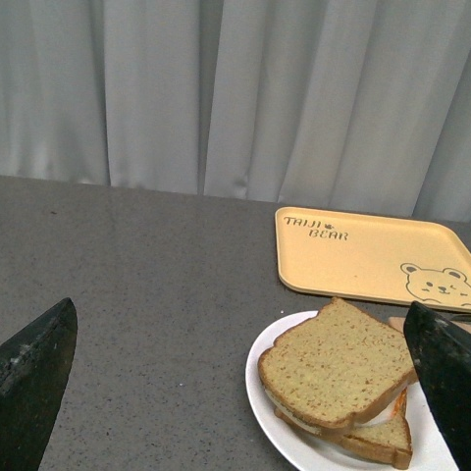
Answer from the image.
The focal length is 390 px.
(1) What move do the gripper fingers need, in their own frame, to reach the plate at x=310, y=453, in millimeters? Just the number. Positive means right and up and forward.
Solution: +81, -249, +113
